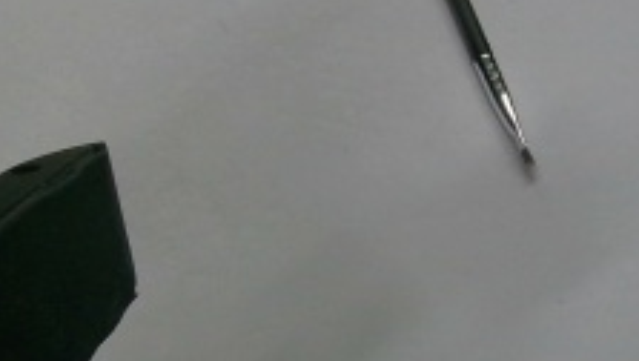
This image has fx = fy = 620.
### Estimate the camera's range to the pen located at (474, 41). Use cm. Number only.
18.0

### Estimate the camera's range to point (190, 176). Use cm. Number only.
17.2

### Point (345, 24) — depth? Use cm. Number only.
18.7

